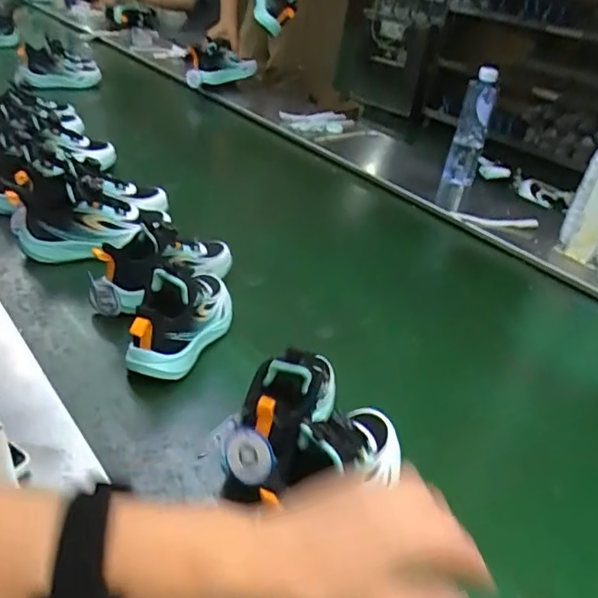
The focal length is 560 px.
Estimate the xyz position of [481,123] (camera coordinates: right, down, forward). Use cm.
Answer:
(36.5, -35.1, 112.6)

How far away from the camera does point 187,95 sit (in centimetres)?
164.5

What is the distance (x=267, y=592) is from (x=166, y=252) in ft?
1.761

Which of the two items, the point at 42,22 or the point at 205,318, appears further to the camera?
the point at 42,22

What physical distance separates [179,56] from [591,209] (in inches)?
53.46

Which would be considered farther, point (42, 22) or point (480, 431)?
point (42, 22)

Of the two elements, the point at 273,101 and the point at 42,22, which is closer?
the point at 273,101

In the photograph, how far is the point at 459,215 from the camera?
105.6cm

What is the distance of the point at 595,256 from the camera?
941 mm

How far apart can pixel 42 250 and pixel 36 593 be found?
0.656m

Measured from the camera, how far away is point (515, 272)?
967 mm

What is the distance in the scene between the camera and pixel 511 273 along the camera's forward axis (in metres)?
0.969

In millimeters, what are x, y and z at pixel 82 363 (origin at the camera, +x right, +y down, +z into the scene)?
(-253, 75, 654)

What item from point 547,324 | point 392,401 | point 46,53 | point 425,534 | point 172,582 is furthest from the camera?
point 46,53

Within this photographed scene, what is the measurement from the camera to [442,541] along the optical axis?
27.5 cm

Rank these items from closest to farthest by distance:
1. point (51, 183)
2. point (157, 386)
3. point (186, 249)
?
point (157, 386), point (186, 249), point (51, 183)

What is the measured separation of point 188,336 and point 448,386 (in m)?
0.553

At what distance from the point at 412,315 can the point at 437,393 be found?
0.504 feet

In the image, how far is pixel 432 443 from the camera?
1.011m

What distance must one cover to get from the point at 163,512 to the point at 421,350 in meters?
0.835

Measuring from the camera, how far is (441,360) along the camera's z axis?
40.08 inches

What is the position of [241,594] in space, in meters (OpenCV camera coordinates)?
(-0.026, 0.132, 0.249)

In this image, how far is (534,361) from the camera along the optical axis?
949mm
